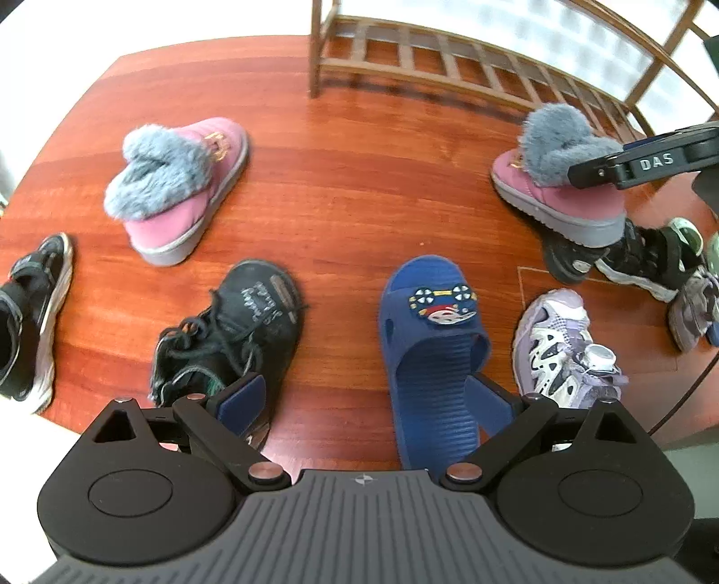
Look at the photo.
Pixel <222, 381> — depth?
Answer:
0.176 meters
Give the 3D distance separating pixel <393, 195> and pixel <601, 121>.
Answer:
0.550 meters
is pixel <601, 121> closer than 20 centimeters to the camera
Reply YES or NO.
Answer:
NO
